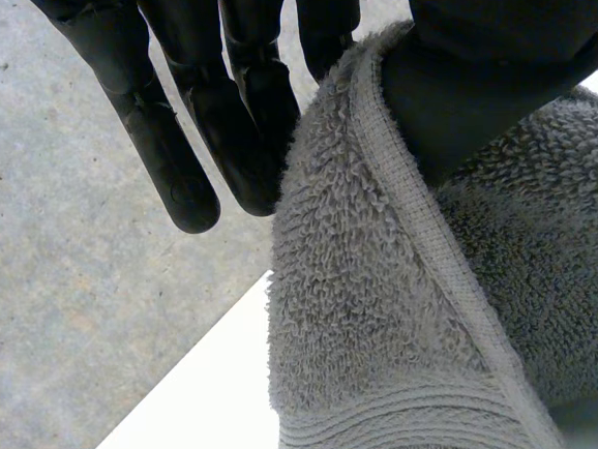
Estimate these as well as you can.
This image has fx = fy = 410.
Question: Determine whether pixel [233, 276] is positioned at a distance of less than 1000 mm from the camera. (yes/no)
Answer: Yes.

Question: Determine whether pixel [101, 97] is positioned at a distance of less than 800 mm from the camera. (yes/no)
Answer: Yes.

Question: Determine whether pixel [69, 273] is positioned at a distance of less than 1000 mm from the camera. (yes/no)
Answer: Yes.

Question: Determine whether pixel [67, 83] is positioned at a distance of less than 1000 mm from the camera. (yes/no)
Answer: Yes.

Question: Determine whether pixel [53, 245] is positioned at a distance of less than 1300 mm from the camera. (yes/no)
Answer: Yes.

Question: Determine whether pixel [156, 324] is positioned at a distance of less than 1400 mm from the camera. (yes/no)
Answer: Yes.

